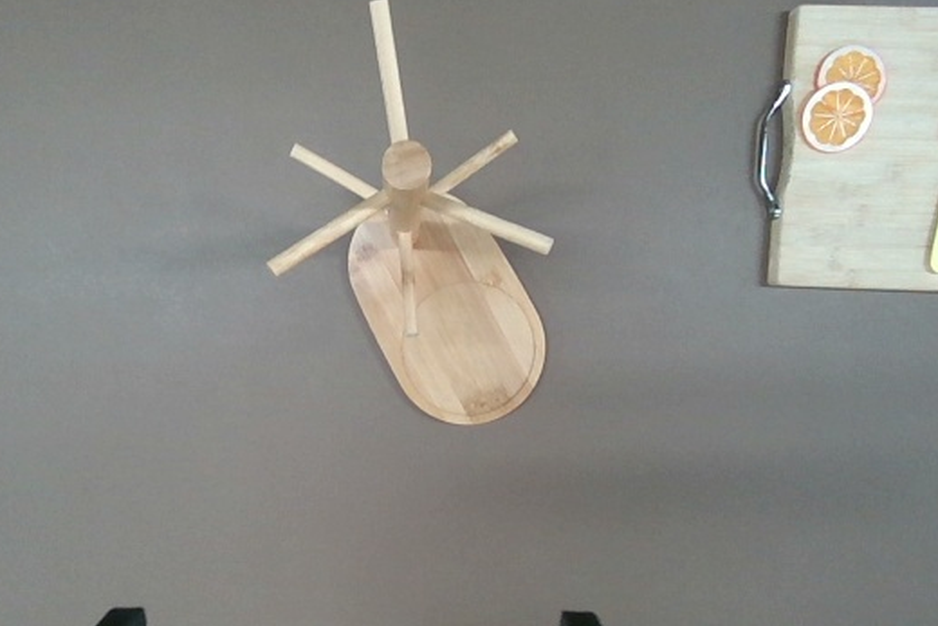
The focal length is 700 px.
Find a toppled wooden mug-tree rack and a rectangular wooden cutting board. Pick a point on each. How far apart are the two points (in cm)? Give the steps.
Toppled wooden mug-tree rack: at (450, 313), depth: about 62.4 cm
Rectangular wooden cutting board: at (854, 228), depth: about 61.1 cm
Difference across the image: about 36.3 cm
Depth difference = 62.4 - 61.1 = 1.3 cm
Total distance = sqrt(difference across the image^2 + depth difference^2) = sqrt(36.3^2 + 1.3^2) = 36.3 cm
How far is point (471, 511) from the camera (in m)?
0.653
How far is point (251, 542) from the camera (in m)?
0.655
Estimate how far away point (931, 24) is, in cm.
59.4
